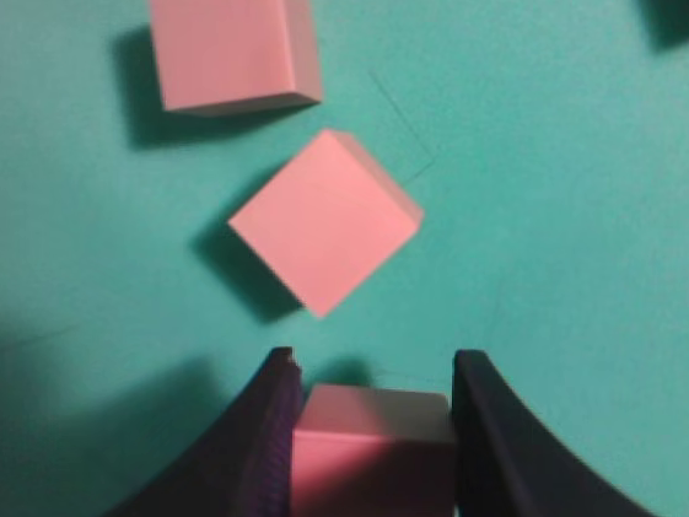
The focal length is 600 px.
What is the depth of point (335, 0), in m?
0.15
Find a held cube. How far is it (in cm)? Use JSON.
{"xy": [372, 456], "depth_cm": 9.7}
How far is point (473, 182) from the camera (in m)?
0.15
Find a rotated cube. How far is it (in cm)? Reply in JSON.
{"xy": [326, 221], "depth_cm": 12.8}
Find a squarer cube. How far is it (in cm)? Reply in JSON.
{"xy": [233, 30], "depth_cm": 12.7}
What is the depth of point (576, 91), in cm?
15.0
